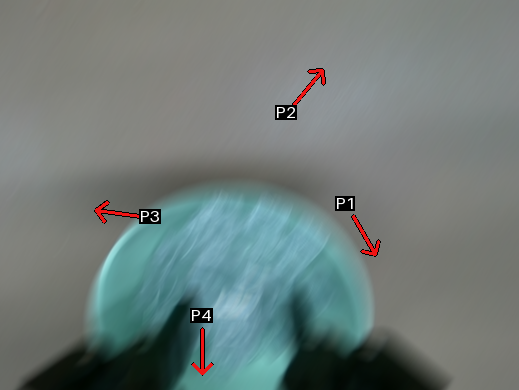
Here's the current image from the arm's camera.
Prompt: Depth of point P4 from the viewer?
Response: The depth is 19.2 centimeters.

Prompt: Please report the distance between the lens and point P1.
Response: Point P1 sits about 20.2 centimeters away.

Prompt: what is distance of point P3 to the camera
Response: Roughly 20.1 centimeters.

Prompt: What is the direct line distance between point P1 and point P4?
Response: Around 13.1 centimeters.

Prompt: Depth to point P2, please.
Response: Roughly 18.5 centimeters from the viewpoint.

